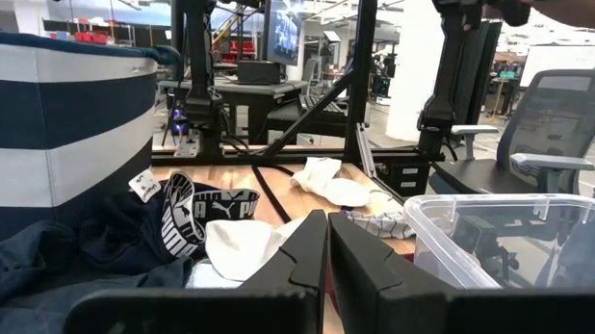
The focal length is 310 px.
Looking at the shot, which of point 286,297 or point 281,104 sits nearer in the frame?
point 286,297

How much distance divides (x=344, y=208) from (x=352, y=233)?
1.882ft

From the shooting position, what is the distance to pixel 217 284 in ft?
1.177

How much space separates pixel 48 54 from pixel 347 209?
526 millimetres

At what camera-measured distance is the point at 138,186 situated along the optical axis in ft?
1.531

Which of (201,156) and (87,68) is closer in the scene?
(87,68)

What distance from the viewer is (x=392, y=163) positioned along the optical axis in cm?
95.8

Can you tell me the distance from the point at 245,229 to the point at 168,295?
42.6cm

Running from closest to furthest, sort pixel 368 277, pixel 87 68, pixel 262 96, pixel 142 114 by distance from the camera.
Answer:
pixel 368 277 → pixel 87 68 → pixel 142 114 → pixel 262 96

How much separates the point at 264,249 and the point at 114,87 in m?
0.305

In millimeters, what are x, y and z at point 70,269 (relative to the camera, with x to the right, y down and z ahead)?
(-257, 117, 350)

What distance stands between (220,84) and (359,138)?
0.955m

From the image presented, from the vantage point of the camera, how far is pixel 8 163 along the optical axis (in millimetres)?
313

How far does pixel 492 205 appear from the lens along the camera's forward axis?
0.973ft

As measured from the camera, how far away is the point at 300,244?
78mm

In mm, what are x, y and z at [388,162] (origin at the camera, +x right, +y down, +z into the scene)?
(278, -15, 954)

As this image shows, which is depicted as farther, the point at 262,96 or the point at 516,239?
the point at 262,96

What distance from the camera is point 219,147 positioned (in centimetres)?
86.0

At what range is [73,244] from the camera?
0.364 meters

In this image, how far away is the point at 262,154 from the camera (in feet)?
3.016

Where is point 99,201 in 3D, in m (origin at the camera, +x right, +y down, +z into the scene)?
(-0.287, 0.050, 0.449)

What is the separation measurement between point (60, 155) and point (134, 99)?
20.1cm

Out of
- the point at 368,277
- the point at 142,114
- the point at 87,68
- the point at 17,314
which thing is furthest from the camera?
the point at 142,114
